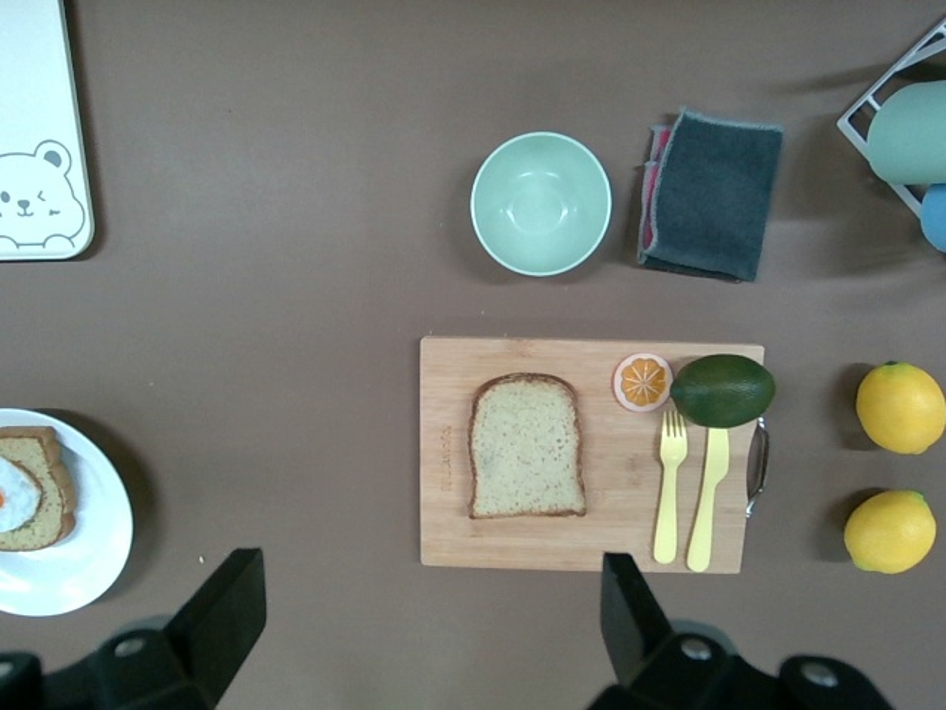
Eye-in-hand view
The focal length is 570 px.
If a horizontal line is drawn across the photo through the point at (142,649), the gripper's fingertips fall above it.
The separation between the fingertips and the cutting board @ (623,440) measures 43cm.
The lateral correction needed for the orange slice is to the right.
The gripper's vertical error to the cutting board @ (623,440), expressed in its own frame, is 7cm down.
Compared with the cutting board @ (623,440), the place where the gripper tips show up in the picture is lower.
